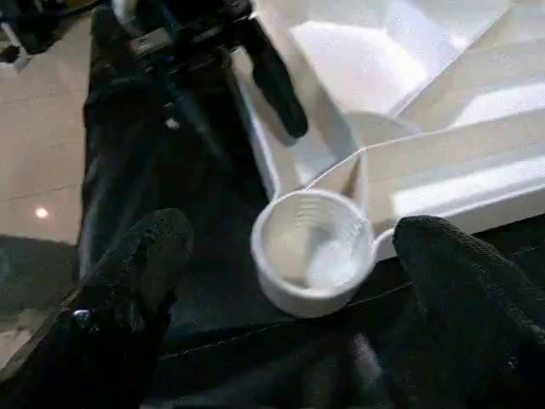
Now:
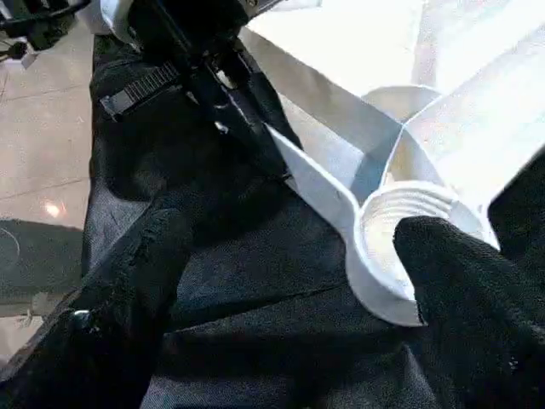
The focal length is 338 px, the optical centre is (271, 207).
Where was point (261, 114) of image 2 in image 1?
moved
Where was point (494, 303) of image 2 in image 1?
on the gripper
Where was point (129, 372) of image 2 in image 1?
on the gripper
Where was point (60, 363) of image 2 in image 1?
on the gripper
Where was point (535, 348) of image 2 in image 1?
on the gripper
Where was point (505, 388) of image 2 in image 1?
on the gripper
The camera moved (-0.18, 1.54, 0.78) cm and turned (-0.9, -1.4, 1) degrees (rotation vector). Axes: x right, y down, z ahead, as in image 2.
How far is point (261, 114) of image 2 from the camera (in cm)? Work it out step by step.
In image 1: it moved, so can't triangulate
Estimated depth ≈ 20.6 cm
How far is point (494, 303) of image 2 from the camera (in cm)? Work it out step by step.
In image 1: it moves with the camera, so can't triangulate
Estimated depth ≈ 6.0 cm
